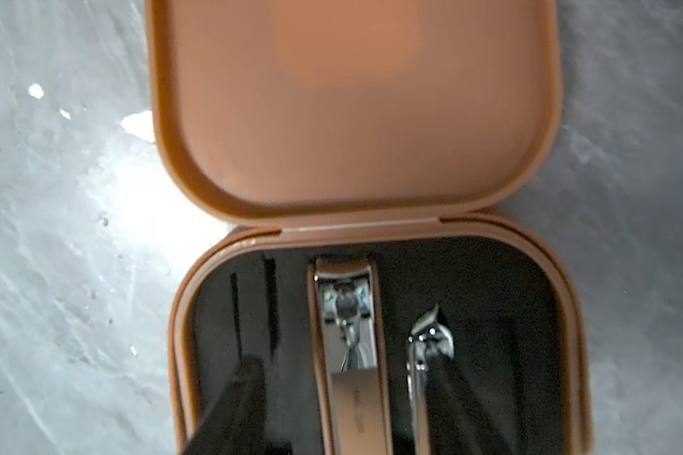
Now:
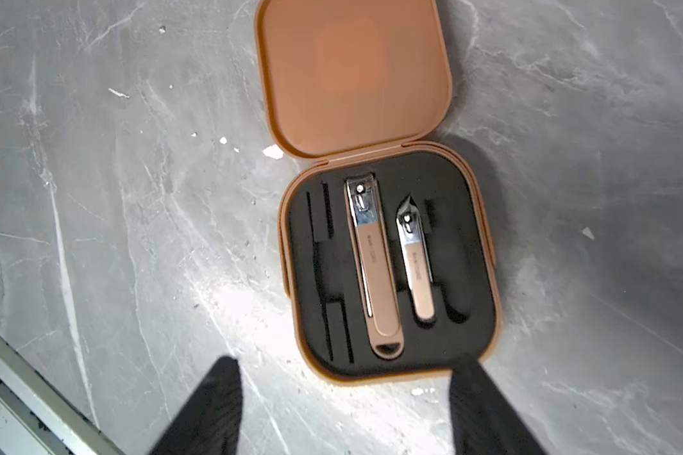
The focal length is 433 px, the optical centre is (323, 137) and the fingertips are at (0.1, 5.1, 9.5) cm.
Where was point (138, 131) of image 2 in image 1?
out of view
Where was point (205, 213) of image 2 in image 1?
[6, 232]
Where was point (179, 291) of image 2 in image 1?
out of view
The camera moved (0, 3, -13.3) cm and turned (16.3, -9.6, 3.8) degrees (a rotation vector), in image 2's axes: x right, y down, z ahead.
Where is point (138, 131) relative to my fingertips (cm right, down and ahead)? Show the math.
Match in image 1: out of view, so can't triangulate
Estimated depth ≈ 29.4 cm
Right of the camera = (x − centre x) × depth ÷ focal length = (138 − 323) × 29.4 ÷ 433 = -12.6 cm
Down from the camera = (y − centre y) × depth ÷ focal length = (131 − 137) × 29.4 ÷ 433 = -0.4 cm
From the fingertips = (right, down, depth) − fingertips = (-12.6, -0.4, 29.4) − (0.1, 5.1, 9.5) = (-12.7, -5.5, 19.9) cm
If I closed now, would that point be between the fingertips? no
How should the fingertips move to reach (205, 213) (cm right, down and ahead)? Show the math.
Match in image 1: (6, 232)
Lens distortion: small
Without the rotation = (6, 232) rotated by (-16.3, 9.6, -3.8) degrees = (90, 375)
Parallax in y = 375 − 213 = 162 px
Pixels from centre = 375 − 137 = 238 px
Depth = (focal length × move down − pixels from centre × move ahead) ÷ parallax = (433 × 3 − 238 × (-13.3)) ÷ 162 = (1299 − (-3165.4)) ÷ 162 = 4464.4 ÷ 162 = 27.6 cm
Right of the camera ≈ -7.6 cm
Down from the camera ≈ 4.5 cm
From the fingertips = (right, down, depth) − fingertips = (-7.6, 4.5, 27.6) − (0.1, 5.1, 9.5) = (-7.7, -0.6, 18.1) cm
If I closed now, would that point be between the fingertips? no
